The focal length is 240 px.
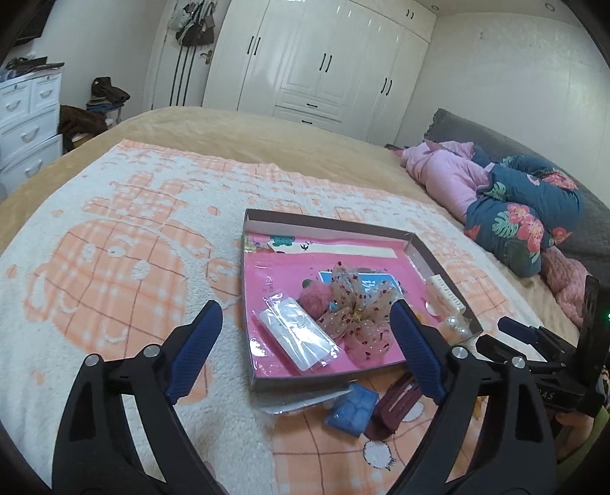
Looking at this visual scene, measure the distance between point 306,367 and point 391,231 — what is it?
0.954ft

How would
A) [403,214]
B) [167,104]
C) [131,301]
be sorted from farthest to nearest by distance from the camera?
[167,104] > [403,214] > [131,301]

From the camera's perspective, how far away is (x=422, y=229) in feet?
1.734

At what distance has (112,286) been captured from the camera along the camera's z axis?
0.181m

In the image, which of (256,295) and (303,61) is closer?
(256,295)

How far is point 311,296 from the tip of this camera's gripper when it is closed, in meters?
0.101

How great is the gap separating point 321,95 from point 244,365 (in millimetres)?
2716

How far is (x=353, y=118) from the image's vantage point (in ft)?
8.100

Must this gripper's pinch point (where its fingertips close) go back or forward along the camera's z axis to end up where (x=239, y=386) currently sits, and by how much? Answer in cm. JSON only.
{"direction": "forward", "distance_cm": 3.0}

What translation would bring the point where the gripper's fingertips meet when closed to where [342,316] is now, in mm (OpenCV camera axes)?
(37, 38, 90)

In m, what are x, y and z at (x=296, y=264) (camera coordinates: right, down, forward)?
(-0.011, 0.029, 0.303)

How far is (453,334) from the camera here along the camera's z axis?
0.776ft

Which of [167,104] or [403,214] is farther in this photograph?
[167,104]

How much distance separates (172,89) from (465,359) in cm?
341.3

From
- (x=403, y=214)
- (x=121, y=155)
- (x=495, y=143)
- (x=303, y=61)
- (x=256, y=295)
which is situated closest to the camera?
(x=256, y=295)

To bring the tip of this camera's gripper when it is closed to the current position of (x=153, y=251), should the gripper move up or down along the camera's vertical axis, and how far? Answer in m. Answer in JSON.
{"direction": "up", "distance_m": 0.024}

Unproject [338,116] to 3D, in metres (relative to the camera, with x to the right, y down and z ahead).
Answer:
(0.390, -1.457, 2.427)

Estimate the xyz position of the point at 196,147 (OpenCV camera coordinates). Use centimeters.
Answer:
(-29.7, -26.2, 56.3)

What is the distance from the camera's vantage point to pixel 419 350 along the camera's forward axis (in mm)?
79

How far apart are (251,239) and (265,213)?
4.1 centimetres

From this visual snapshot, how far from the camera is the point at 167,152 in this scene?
0.486m

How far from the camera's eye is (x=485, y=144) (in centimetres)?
126.9

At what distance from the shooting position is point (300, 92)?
2191mm

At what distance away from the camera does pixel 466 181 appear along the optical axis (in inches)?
30.12

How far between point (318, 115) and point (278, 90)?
0.542 m

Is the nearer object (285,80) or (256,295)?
(256,295)

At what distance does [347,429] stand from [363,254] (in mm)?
270
